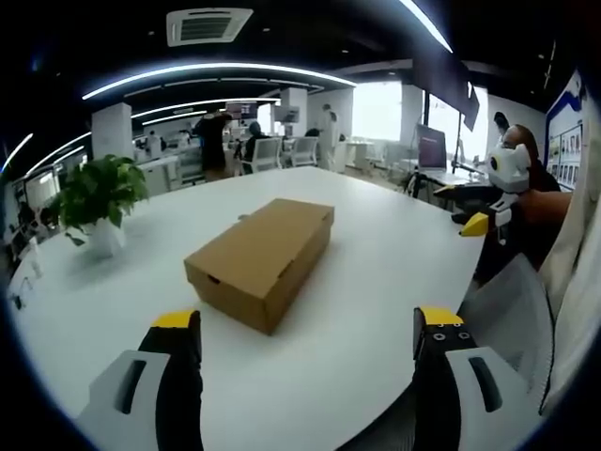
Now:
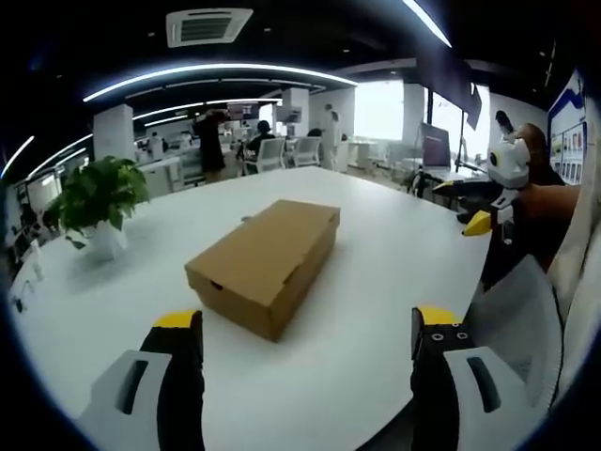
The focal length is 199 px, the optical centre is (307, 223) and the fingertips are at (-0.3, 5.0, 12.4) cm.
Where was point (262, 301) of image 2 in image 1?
[257, 294]
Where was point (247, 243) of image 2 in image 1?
[243, 240]
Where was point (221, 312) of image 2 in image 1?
[217, 306]
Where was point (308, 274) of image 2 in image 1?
[301, 271]
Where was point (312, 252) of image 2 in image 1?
[305, 249]
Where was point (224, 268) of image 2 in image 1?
[221, 263]
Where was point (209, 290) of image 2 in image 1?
[207, 284]
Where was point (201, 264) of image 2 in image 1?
[199, 259]
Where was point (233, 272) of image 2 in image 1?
[230, 268]
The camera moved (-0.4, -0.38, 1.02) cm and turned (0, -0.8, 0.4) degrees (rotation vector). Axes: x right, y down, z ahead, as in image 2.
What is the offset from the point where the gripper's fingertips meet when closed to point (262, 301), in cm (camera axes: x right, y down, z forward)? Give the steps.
In image 1: (257, 294)
Lens distortion: small
Corrected for the turn = (257, 294) rotated by (0, 0.8, -0.4) degrees = (260, 294)
Shift in y = 294 − 301 = -7 px, too small to triangulate
Depth ≈ 20.7 cm
Right of the camera ≈ -5.1 cm
Down from the camera ≈ 8.7 cm
From the fingertips = (right, down, depth) − fingertips = (-5.1, 8.7, 20.7) − (-0.3, 5.0, 12.4) = (-4.8, 3.7, 8.3) cm
Is that point where the fingertips would close? no
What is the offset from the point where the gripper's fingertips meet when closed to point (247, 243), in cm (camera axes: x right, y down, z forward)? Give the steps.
In image 1: (243, 240)
Lens distortion: small
Corrected for the turn = (243, 240) rotated by (0, 0.8, -0.4) degrees = (246, 240)
Shift in y = 240 − 243 = -3 px, too small to triangulate
Depth ≈ 31.1 cm
Right of the camera ≈ -9.8 cm
Down from the camera ≈ 3.2 cm
From the fingertips = (right, down, depth) − fingertips = (-9.8, 3.2, 31.1) − (-0.3, 5.0, 12.4) = (-9.5, -1.8, 18.7) cm
Is that point where the fingertips would close? no
